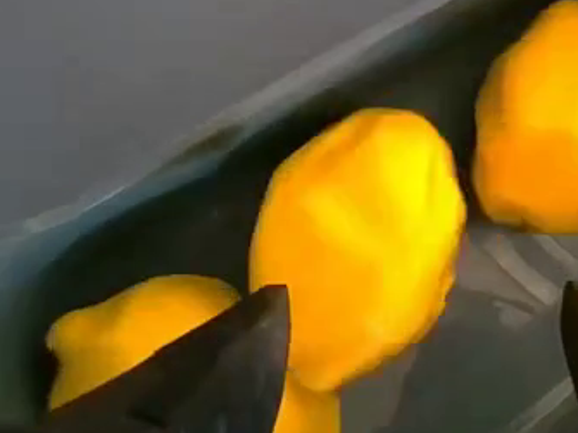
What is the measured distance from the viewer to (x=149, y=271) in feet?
0.560

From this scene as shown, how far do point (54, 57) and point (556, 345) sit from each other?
176 millimetres

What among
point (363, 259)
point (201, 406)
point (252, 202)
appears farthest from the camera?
point (252, 202)

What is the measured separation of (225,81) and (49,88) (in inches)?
1.94

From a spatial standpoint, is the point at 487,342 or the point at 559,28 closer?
the point at 559,28

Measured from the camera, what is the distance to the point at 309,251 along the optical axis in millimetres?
127

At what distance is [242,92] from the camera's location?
0.569 feet

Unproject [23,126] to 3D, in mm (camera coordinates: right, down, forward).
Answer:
(-75, -26, 174)

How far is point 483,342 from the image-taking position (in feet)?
0.564

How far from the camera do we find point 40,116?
174mm

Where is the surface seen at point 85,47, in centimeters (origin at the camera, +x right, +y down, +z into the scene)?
(-5.8, -4.9, 17.3)

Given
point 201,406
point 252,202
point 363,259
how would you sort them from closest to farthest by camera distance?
point 201,406
point 363,259
point 252,202

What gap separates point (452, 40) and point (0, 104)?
0.131 m

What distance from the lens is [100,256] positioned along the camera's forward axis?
0.169m

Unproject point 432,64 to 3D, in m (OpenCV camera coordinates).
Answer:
(0.043, -0.046, 0.164)

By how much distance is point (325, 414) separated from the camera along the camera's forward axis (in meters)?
0.137

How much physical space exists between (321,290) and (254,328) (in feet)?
0.149

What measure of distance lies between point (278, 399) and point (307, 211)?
57 millimetres

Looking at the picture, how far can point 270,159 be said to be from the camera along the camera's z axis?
6.58 inches

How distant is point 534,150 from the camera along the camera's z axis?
132mm

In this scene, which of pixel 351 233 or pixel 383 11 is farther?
pixel 383 11

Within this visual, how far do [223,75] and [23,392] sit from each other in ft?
0.349

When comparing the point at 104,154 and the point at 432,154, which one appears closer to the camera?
the point at 432,154
